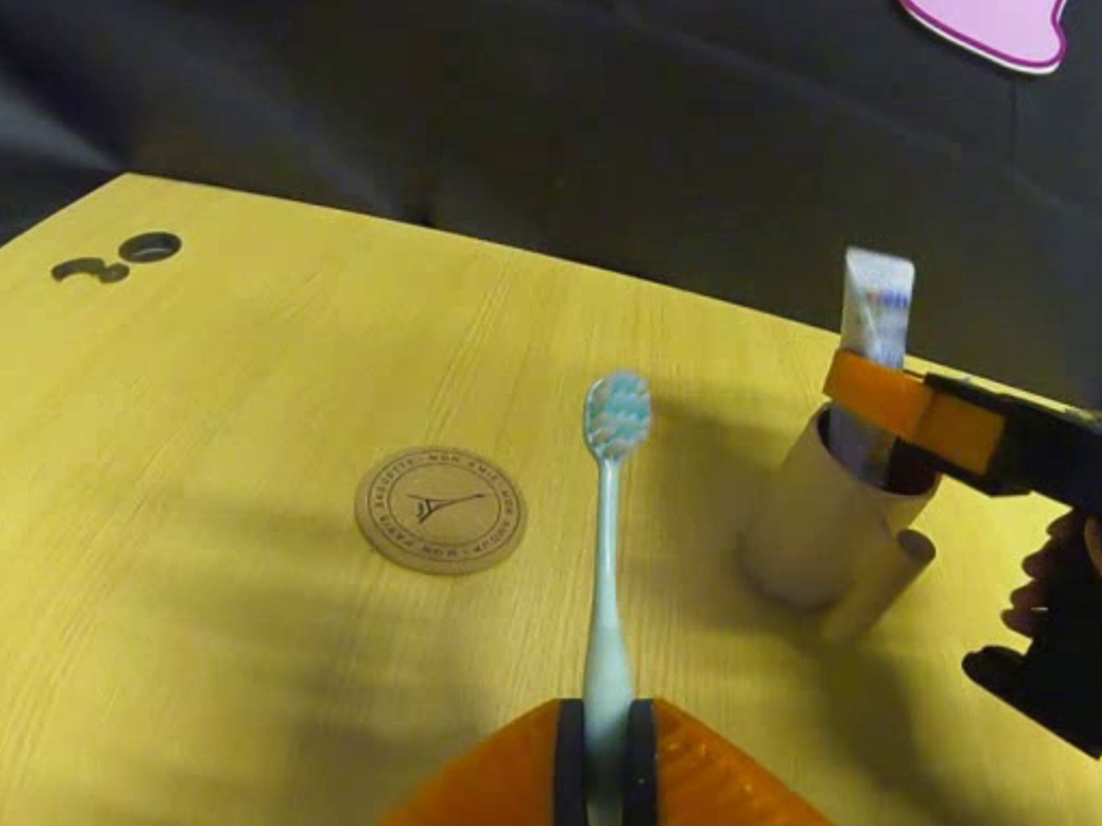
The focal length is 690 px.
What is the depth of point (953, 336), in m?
0.61
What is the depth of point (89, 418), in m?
0.32
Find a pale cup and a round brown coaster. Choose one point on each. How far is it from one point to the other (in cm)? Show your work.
Pale cup: pixel (820, 533), depth ≈ 32.0 cm
Round brown coaster: pixel (441, 511), depth ≈ 34.8 cm
Offset across the image ≈ 18.9 cm
Depth offset = 34.8 - 32.0 = 2.8 cm
Total distance = sqrt(offset across the image^2 + depth offset^2) = sqrt(18.9^2 + 2.8^2) = 19.1 cm
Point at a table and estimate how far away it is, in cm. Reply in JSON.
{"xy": [55, 656], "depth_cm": 20.9}
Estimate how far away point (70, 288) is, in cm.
39.8
